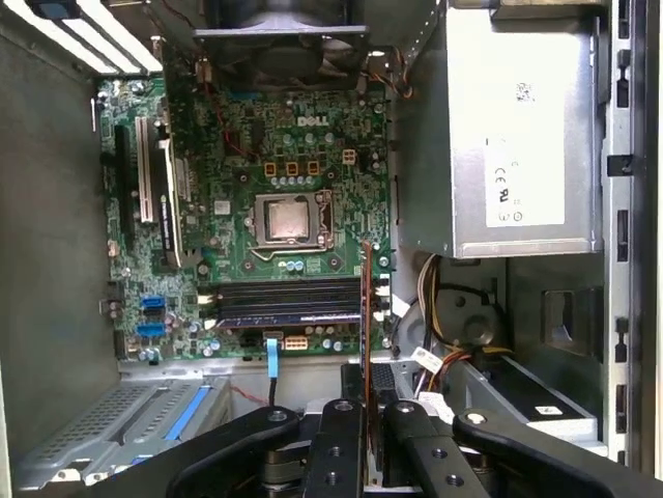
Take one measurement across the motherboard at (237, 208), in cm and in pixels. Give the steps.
Actual size ≈ 24.3 cm
Opposite edges: (106, 212), (388, 205)
Size in the image = √((388 - 106)² + (212 - 205)²) = 282 px
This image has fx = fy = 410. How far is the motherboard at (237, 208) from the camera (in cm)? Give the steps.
Depth = focal length × actual size / size in the image = 410 × 24.3 / 282 = 35.3 cm
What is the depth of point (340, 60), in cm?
25.2
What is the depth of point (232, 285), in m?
0.353
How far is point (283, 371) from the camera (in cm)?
38.1
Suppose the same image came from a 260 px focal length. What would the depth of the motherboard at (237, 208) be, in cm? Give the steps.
Depth = focal length × actual size / size in the image = 260 × 24.3 / 282 = 22.4 cm
